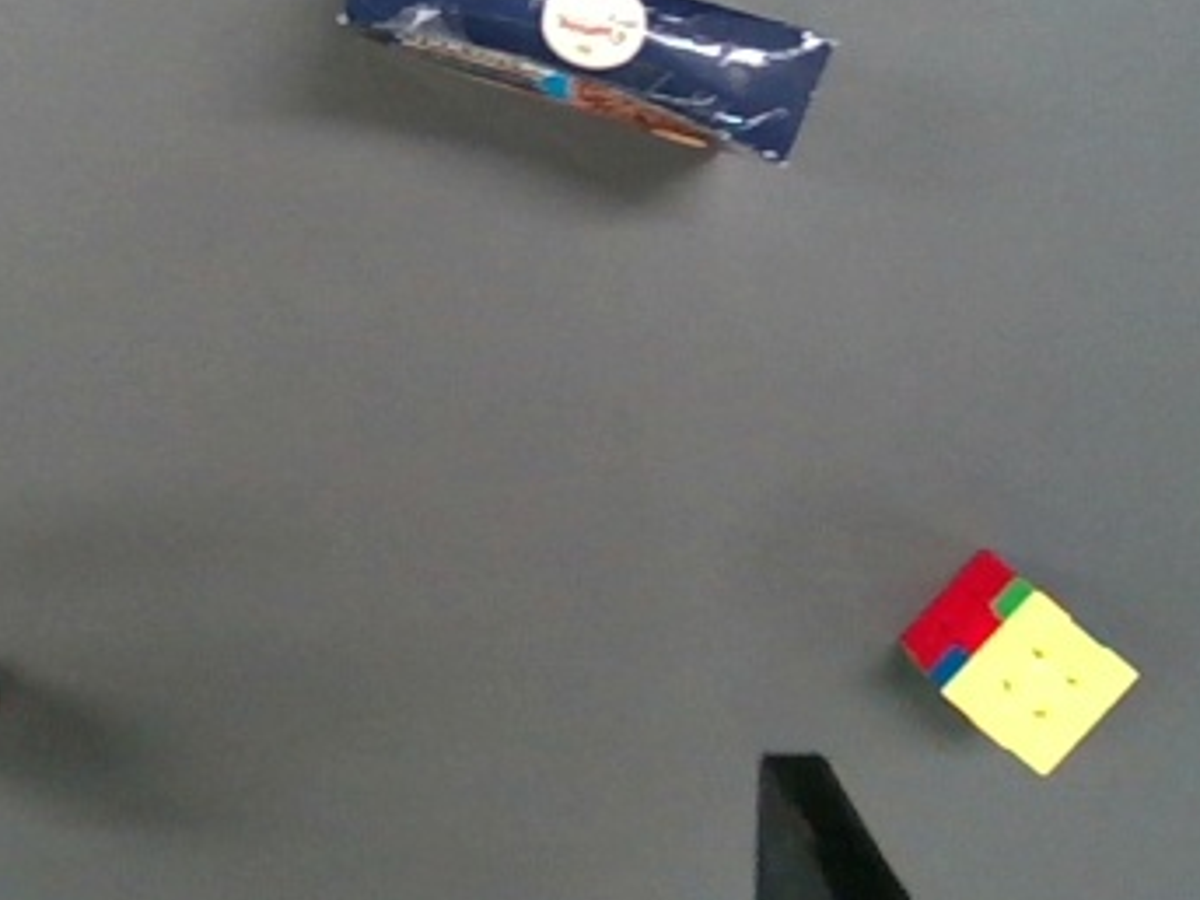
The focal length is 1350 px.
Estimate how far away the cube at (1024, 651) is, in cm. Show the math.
True span: about 5.7 cm
Endpoints: (968, 719), (1063, 606)
Span in pixels = sqrt((1063 - 968)^2 + (719 - 606)^2) = 148 px
Depth = focal length * true span / span in pixels = 1350 * 5.7 / 148 = 52.0 cm
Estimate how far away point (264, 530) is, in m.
0.575
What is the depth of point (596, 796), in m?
0.582
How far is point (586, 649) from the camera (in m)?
0.573
